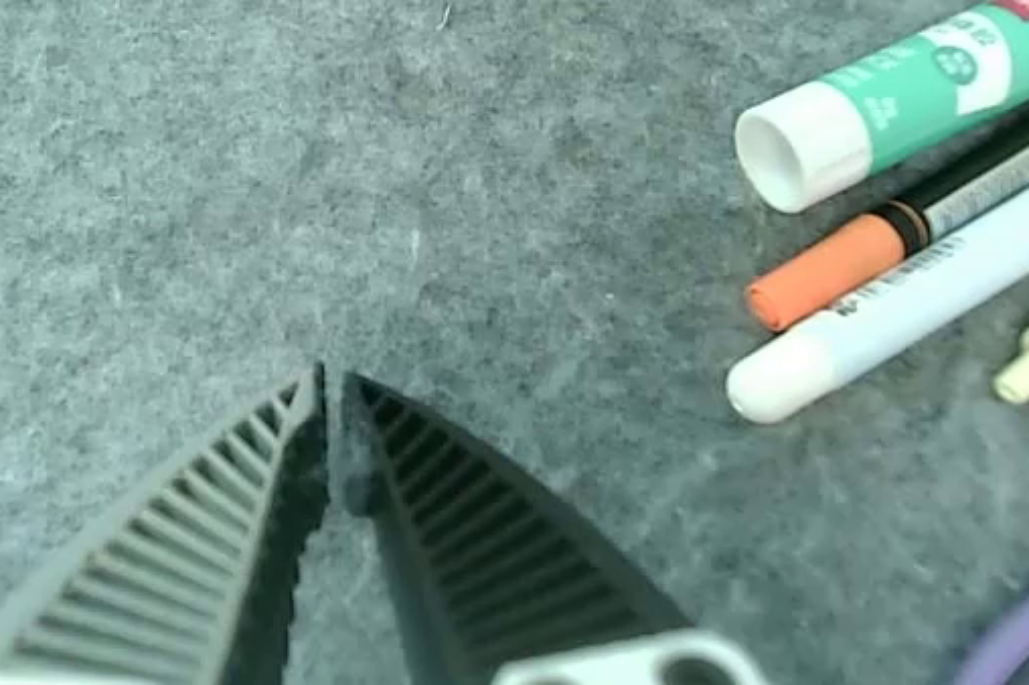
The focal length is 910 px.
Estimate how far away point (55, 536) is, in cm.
14.8
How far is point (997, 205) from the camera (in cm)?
15.7
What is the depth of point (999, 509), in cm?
15.0
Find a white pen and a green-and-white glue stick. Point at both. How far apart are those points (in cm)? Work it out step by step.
White pen: pixel (900, 327), depth ≈ 14.8 cm
Green-and-white glue stick: pixel (894, 94), depth ≈ 15.3 cm
Offset in the image plane ≈ 3.8 cm
Depth offset = 15.3 − 14.8 = 0.5 cm
Distance = √(offset in the image plane² + depth offset²) = √(3.8² + 0.5²) = 3.8 cm
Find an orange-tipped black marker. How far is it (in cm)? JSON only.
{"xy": [890, 242], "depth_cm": 15.4}
